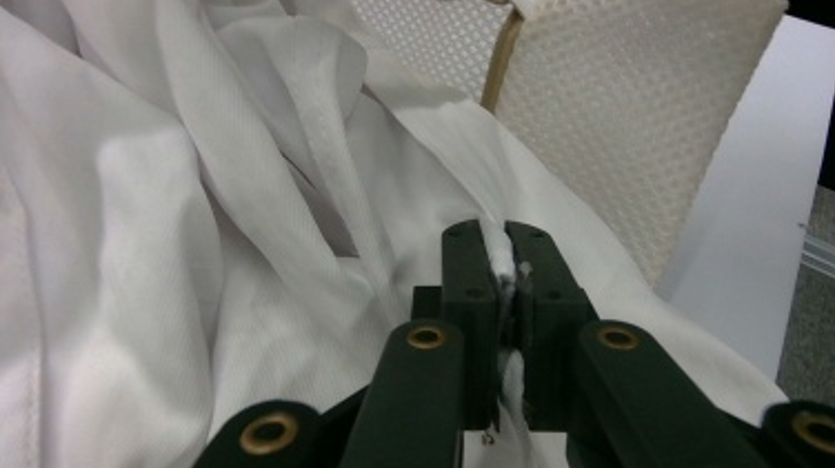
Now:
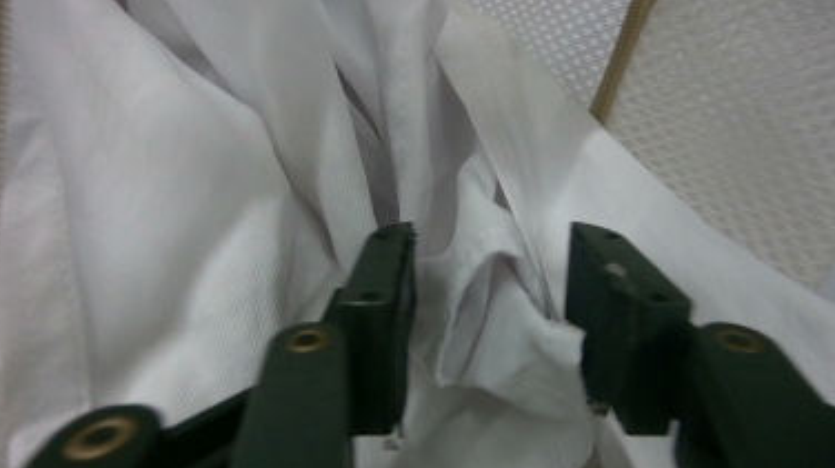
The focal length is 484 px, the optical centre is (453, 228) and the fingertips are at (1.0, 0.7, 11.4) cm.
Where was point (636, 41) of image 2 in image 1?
[500, 83]
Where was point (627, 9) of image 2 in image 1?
[490, 59]
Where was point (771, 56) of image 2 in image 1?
[605, 96]
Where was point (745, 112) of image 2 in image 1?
[589, 142]
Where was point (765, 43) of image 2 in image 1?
[599, 85]
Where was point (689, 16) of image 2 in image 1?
[539, 64]
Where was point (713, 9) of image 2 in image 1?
[557, 58]
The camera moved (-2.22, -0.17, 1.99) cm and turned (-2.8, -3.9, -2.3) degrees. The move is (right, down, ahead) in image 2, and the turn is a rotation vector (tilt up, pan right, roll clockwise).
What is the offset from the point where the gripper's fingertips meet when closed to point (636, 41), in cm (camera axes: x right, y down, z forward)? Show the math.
In image 1: (500, 83)
Lens distortion: small
Corrected for the turn = (500, 83) rotated by (2.8, 3.9, 2.3) degrees = (541, 58)
Parallax in x = 541 − 636 = -95 px
Pixels from centre = 541 − 453 = 88 px
Depth = (focal length × move right − pixels from centre × move ahead) / parallax = (484 × (-2.22) − 88 × 1.99) / (-95) = (-1074.48 − 175.12) / (-95) = -1249.6 / (-95) = 13.2 cm
Right of the camera = (x − centre x) × depth / focal length = (636 − 453) × 13.2 / 484 = 5.0 cm
Down from the camera = (y − centre y) × depth / focal length = (41 − 228) × 13.2 / 484 = -5.1 cm
Offset = (right, down, depth) − fingertips = (5.0, -5.1, 13.2) − (1.0, 0.7, 11.4) = (4.0, -5.8, 1.8) cm
Would closing now pinch that exact spot? no
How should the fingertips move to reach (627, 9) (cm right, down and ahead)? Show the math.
In image 1: (490, 59)
Lens distortion: small
Corrected for the turn = (490, 59) rotated by (2.8, 3.9, 2.3) degrees = (532, 33)
Parallax in x = 532 − 627 = -95 px
Pixels from centre = 532 − 453 = 79 px
Depth = (focal length × move right − pixels from centre × move ahead) / parallax = (484 × (-2.22) − 79 × 1.99) / (-95) = (-1074.48 − 157.21) / (-95) = -1231.69 / (-95) = 13.0 cm
Right of the camera = (x − centre x) × depth / focal length = (627 − 453) × 13.0 / 484 = 4.7 cm
Down from the camera = (y − centre y) × depth / focal length = (9 − 228) × 13.0 / 484 = -5.9 cm
Offset = (right, down, depth) − fingertips = (4.7, -5.9, 13.0) − (1.0, 0.7, 11.4) = (3.7, -6.6, 1.6) cm
Would closing now pinch that exact spot? no
